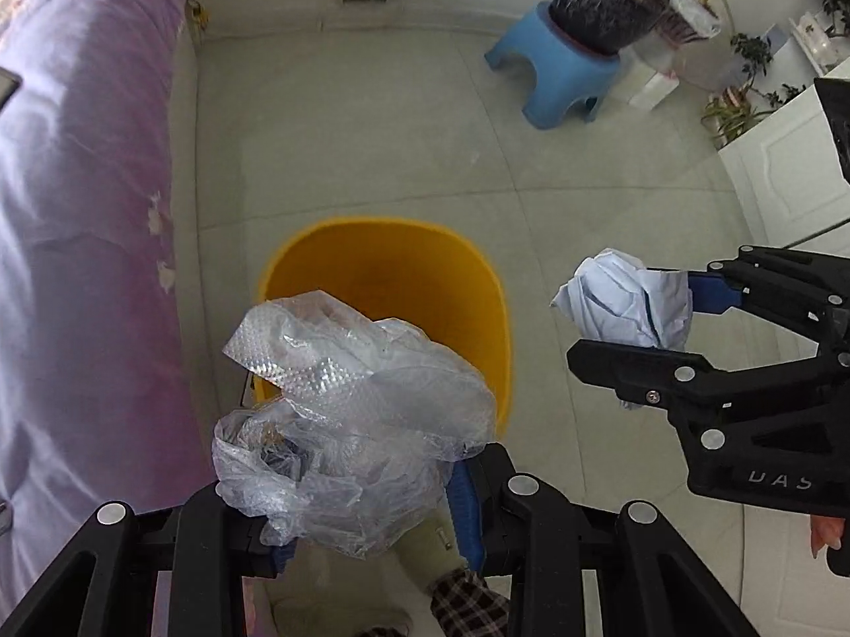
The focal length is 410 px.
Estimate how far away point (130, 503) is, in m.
0.190
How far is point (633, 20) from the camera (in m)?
0.527
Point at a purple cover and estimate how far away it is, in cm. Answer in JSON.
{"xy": [69, 259], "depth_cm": 19.5}
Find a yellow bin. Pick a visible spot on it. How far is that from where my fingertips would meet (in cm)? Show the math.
Where the fingertips would meet: pixel (377, 414), depth ≈ 13.1 cm
Yellow bin: pixel (411, 271), depth ≈ 42.5 cm
Forward = object depth - fingertip depth = 42.5 - 13.1 = 29.4 cm
Right of the fingertips ≈ 3.5 cm
Down from the fingertips ≈ -7.4 cm
Distance = sqrt(forward^2 + right^2 + down^2) = sqrt(29.4^2 + 3.5^2 + (-7.4)^2) = 30.5 cm
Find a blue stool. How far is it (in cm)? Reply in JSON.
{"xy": [572, 74], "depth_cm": 70.9}
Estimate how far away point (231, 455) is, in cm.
8.2
